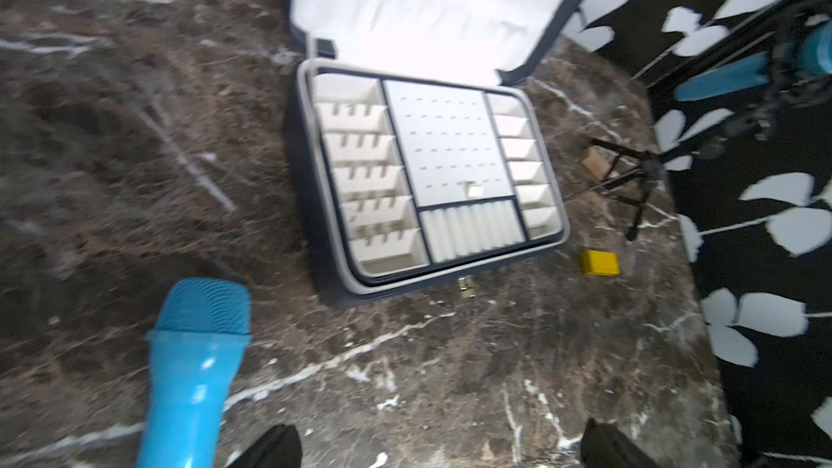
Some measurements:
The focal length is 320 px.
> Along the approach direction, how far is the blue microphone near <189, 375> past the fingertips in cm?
Roughly 6.4 cm
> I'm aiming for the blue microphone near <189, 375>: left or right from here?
Left
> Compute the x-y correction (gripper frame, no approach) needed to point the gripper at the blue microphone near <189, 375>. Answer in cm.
13.4 cm left / 4.2 cm down
